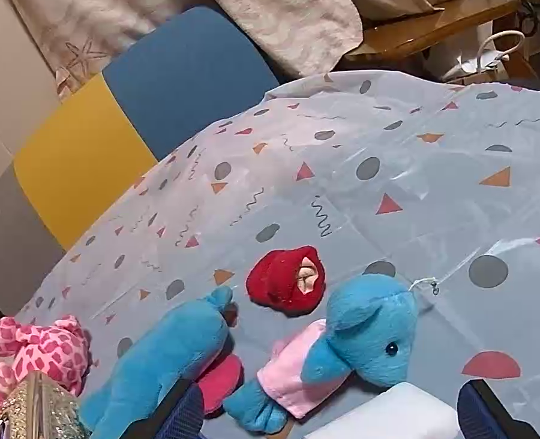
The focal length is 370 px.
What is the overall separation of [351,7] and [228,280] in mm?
879

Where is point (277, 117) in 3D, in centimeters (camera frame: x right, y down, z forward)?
(0.9, -17.5, 61.4)

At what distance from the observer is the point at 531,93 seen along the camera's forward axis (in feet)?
1.22

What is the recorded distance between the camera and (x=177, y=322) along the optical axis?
29.6 cm

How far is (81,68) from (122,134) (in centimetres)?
34.2

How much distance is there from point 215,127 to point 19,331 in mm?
520

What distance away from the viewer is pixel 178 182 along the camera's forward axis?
63.4 cm

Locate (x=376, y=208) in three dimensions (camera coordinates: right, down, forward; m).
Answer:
(0.104, -0.012, 0.353)

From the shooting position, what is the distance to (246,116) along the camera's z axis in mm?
697

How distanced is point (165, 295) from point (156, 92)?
632 millimetres

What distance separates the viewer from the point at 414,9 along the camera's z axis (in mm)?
883

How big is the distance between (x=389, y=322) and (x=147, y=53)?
93.3cm

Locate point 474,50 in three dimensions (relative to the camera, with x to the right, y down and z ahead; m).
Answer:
(0.511, -0.478, 0.801)

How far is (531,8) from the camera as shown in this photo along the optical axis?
0.99 m

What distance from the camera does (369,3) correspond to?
0.93 m

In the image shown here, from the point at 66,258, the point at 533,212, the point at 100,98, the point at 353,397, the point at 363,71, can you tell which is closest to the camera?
the point at 353,397

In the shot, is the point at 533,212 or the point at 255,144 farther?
the point at 255,144

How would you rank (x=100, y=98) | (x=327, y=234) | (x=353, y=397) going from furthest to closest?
(x=100, y=98), (x=327, y=234), (x=353, y=397)

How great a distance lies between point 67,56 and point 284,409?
1.17 metres

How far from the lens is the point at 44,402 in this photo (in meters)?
0.27

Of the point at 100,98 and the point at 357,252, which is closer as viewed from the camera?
the point at 357,252

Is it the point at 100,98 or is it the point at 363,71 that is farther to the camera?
the point at 100,98

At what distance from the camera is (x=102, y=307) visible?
1.803 feet
